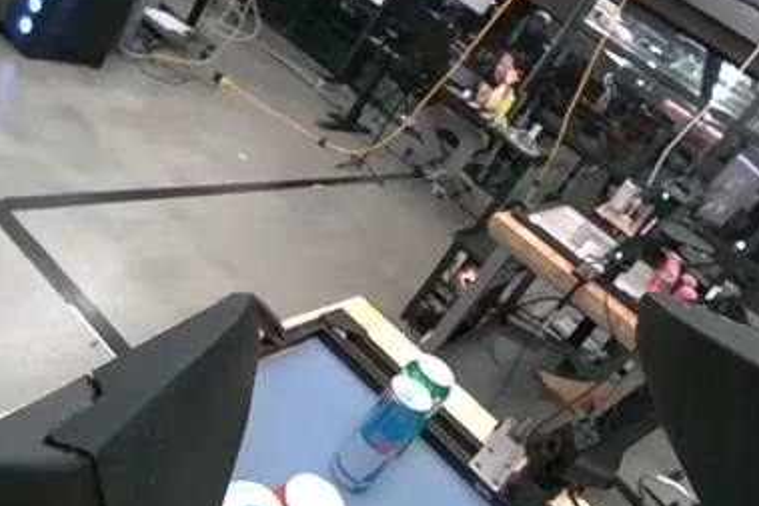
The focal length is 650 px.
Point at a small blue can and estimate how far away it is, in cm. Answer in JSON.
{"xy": [375, 445], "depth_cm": 71.5}
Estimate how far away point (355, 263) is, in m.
3.219
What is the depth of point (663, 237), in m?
2.445
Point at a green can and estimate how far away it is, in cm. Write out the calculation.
Location: (429, 373)
Edges: (417, 358), (447, 396)
Size in the image = √((447 - 417)² + (396 - 358)²) = 48 px
Real size ≈ 5.8 cm
Distance from the camera = focal length · real size / size in the image = 650 · 5.8 / 48 = 78.5 cm
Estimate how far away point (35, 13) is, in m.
2.915
